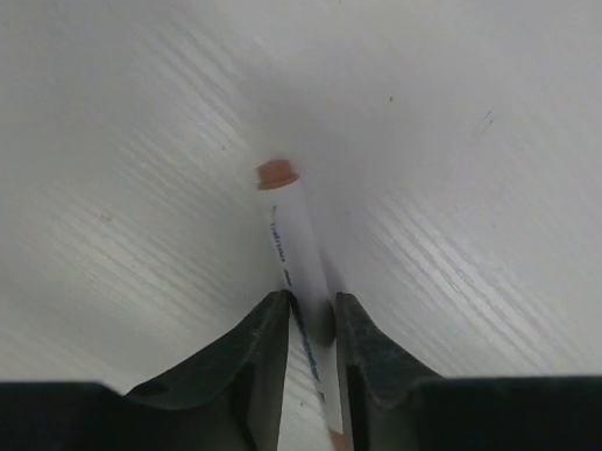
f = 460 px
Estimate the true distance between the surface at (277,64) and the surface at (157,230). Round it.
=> 6 cm.
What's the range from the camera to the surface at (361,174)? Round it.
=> 14 cm.
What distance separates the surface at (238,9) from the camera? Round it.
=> 13 cm.
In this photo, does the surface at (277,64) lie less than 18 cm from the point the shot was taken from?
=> Yep.
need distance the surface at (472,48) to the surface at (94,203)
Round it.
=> 12 cm.
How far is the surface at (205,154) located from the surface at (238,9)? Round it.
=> 4 cm.
